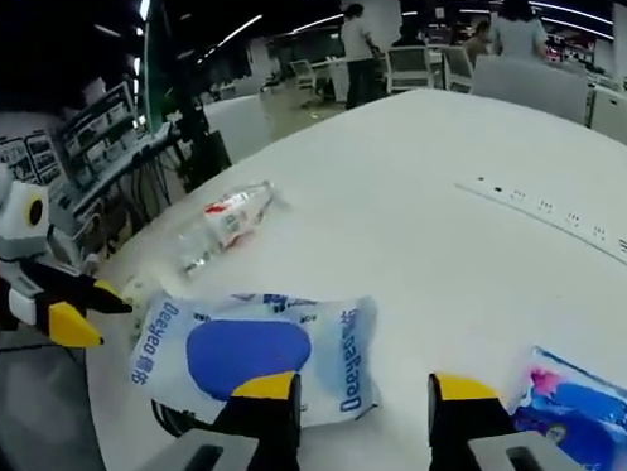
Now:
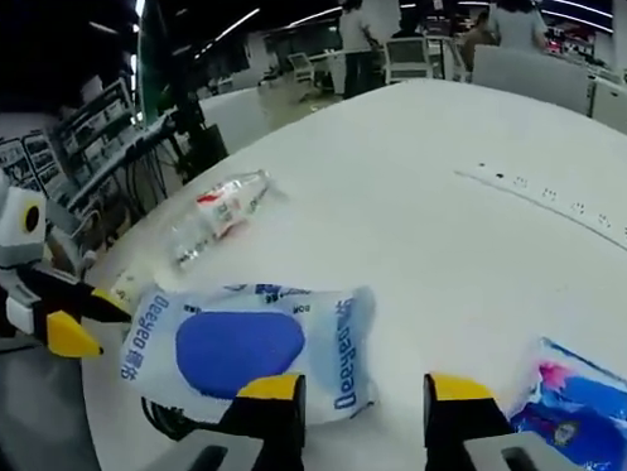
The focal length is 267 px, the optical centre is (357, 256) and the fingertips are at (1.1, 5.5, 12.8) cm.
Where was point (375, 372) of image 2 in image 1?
[378, 377]
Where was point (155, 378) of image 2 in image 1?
[166, 382]
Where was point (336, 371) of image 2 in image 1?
[341, 377]
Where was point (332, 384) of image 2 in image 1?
[338, 388]
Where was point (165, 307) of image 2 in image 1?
[175, 314]
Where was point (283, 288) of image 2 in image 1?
[289, 298]
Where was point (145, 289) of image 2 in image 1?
[153, 296]
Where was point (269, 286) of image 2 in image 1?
[276, 296]
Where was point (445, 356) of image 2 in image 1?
[444, 362]
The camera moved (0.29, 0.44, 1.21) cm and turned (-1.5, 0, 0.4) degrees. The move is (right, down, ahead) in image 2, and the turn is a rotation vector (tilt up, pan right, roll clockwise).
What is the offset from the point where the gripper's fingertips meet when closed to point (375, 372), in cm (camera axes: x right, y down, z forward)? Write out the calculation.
In image 1: (378, 377)
Lens distortion: small
Corrected for the turn = (378, 377) rotated by (1.5, 0, -0.4) degrees = (379, 369)
Parallax in x = 379 − 375 = 4 px, too small to triangulate
Estimated depth ≈ 16.9 cm
Right of the camera ≈ 1.2 cm
Down from the camera ≈ 7.9 cm
Offset = (right, down, depth) − fingertips = (1.2, 7.9, 16.9) − (1.1, 5.5, 12.8) = (0.1, 2.4, 4.1) cm
Between the fingers? no
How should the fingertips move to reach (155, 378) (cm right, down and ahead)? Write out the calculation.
In image 1: (166, 382)
Lens distortion: too large to triangulate
Estimated depth ≈ 14.5 cm
Right of the camera ≈ -15.6 cm
Down from the camera ≈ 9.4 cm
Offset = (right, down, depth) − fingertips = (-15.6, 9.4, 14.5) − (1.1, 5.5, 12.8) = (-16.7, 3.9, 1.7) cm
Between the fingers? no
